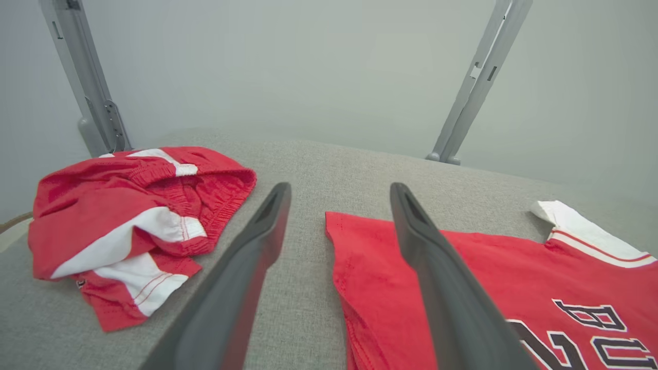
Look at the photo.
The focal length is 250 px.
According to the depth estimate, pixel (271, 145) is 40.6 cm from the camera.
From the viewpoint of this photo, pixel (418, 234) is 7.9 cm away.
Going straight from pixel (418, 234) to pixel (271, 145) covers 35.6 cm.
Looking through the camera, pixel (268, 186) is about 31.4 cm away.
